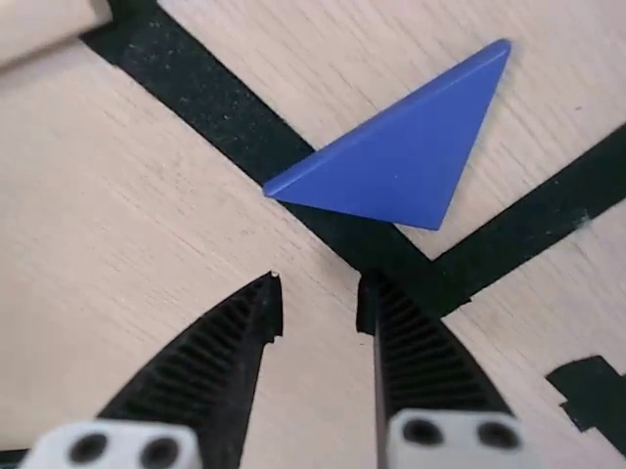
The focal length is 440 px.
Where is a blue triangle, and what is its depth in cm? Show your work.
Position in the image: (394, 170)
Endpoints: (383, 111), (445, 212)
Apparent size = sqrt((445 - 383)^2 + (212 - 111)^2) = 119 px
Actual size ≈ 3.2 cm
Distance = focal length * actual size / apparent size = 440 * 3.2 / 119 = 11.8 cm
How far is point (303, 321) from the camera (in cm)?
14.9
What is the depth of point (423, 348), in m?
0.098
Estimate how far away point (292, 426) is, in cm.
17.9
